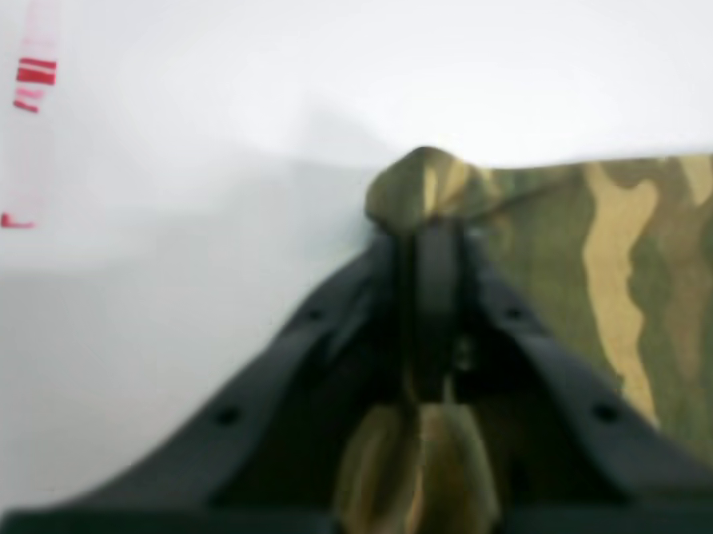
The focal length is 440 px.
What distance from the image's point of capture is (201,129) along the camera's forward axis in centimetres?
14.3

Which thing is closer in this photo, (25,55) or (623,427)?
(623,427)

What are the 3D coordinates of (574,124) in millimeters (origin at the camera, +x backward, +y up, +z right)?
(-139, 49, 74)

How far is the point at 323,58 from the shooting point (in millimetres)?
145

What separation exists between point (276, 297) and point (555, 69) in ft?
0.397

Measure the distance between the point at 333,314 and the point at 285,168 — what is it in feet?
0.231

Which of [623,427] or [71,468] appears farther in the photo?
[71,468]

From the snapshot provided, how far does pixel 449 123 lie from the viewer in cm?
14.1

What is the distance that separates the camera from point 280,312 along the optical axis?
5.37 inches

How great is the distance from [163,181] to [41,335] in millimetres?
55

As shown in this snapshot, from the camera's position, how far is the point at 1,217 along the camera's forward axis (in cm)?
14.2

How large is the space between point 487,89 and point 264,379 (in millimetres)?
121

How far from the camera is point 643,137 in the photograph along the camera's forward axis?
0.452ft

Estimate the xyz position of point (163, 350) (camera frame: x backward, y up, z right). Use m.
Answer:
(-0.135, -0.024, -0.055)

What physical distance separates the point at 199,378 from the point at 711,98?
19.5 centimetres

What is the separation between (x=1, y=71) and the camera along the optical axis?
141mm

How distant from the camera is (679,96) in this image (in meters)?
0.139

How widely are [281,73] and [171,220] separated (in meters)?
0.058

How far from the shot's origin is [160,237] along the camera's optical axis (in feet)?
0.456

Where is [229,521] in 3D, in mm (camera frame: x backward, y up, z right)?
(-43, -24, -12)
